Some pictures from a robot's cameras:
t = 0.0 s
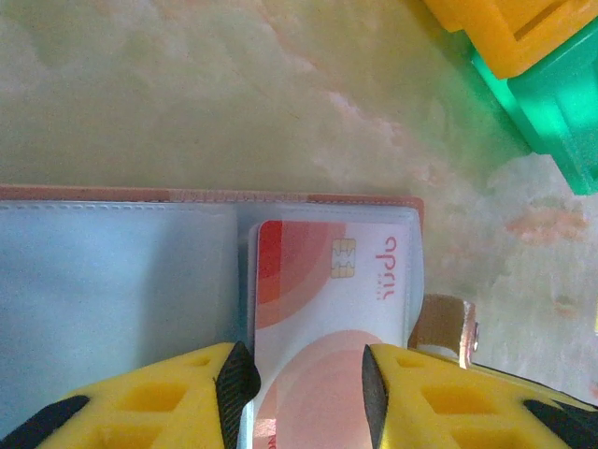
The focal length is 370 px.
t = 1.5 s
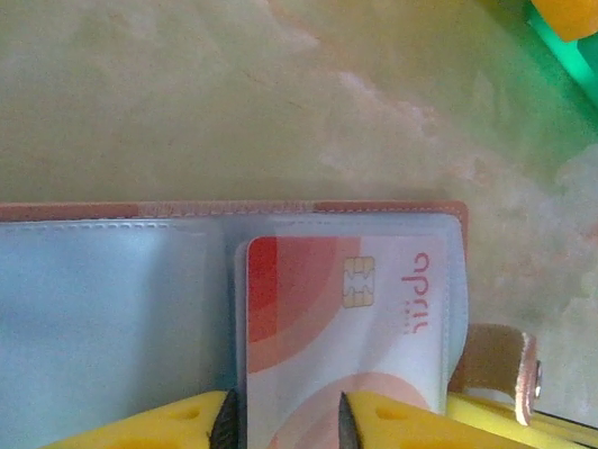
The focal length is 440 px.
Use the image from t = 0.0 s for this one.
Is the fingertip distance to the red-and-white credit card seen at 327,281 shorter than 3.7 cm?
Yes.

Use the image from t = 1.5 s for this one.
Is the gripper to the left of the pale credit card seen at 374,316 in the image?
Yes.

